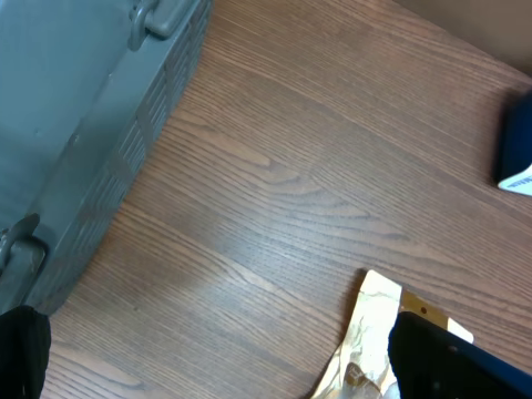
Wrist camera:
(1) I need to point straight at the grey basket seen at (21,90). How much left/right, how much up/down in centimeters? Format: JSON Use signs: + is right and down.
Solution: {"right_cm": -21.6, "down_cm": -0.7}
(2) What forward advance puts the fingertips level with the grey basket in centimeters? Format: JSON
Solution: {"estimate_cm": 33.7}
